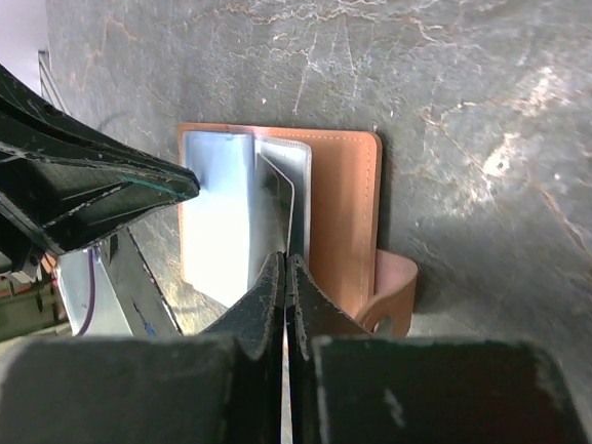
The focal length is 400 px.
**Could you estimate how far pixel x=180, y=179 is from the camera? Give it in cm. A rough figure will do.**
About 22 cm.

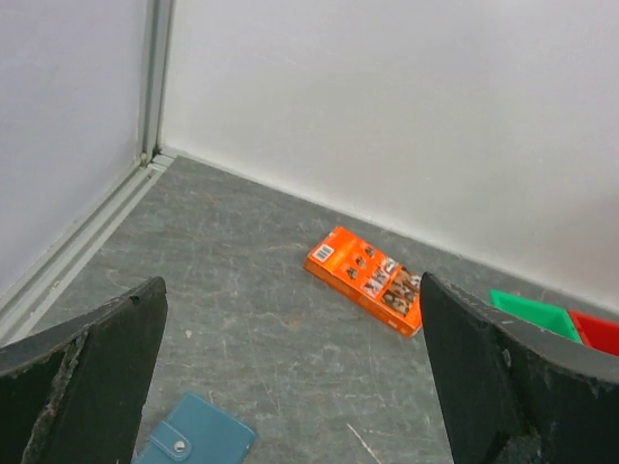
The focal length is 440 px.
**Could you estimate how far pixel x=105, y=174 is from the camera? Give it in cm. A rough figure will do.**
About 67 cm.

